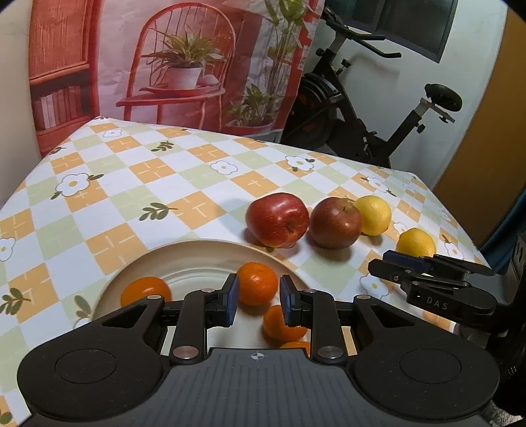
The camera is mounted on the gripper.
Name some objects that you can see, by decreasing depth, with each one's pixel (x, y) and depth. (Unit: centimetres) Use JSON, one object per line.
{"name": "black exercise bike", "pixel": [322, 113], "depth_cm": 125.2}
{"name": "yellow lemon", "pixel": [376, 213], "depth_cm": 30.7}
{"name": "yellow lemon", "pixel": [415, 242], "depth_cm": 27.9}
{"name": "red apple", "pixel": [335, 223], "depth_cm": 26.4}
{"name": "red apple", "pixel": [276, 220], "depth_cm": 24.2}
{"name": "beige plate", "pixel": [186, 266], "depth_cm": 22.0}
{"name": "orange fruit", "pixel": [258, 284], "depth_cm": 19.6}
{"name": "orange fruit", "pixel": [274, 325], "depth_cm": 17.7}
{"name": "orange fruit", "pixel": [142, 287], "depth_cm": 16.7}

